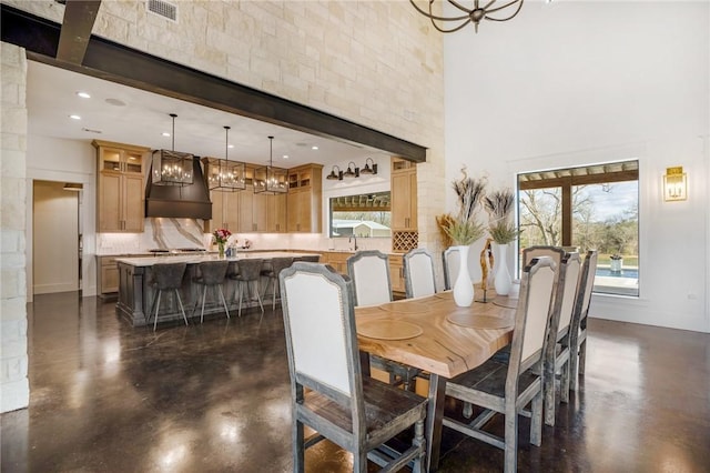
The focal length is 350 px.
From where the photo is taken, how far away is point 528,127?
18.6ft

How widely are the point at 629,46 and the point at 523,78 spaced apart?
1.38m

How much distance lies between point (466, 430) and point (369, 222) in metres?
6.25

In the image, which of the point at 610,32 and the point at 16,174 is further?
the point at 610,32

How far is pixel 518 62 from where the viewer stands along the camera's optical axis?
227 inches

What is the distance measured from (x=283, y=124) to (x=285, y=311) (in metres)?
3.08

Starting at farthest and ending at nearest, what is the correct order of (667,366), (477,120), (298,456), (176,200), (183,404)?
(176,200) → (477,120) → (667,366) → (183,404) → (298,456)

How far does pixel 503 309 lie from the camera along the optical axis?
7.79 ft

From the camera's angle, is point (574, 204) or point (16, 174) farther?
point (574, 204)

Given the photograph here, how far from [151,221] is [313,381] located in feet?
24.7

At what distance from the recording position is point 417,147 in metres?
6.16

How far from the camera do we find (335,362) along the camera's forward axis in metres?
1.43

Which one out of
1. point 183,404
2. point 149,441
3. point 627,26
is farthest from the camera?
point 627,26

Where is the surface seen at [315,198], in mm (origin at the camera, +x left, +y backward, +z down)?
(1014, -8930, -986)

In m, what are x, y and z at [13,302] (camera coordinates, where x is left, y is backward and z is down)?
(2.34, -2.37, 0.45)

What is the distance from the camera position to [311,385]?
1.57 m

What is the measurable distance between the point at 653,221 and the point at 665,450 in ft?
12.1

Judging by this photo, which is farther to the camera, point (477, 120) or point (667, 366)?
point (477, 120)

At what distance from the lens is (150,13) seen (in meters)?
3.04

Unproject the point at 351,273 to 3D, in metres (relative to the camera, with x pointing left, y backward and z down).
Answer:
(0.03, -2.56, 0.27)

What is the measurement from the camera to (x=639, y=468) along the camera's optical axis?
183cm

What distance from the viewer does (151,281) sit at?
4.74m

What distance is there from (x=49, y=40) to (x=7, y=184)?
1.15 meters
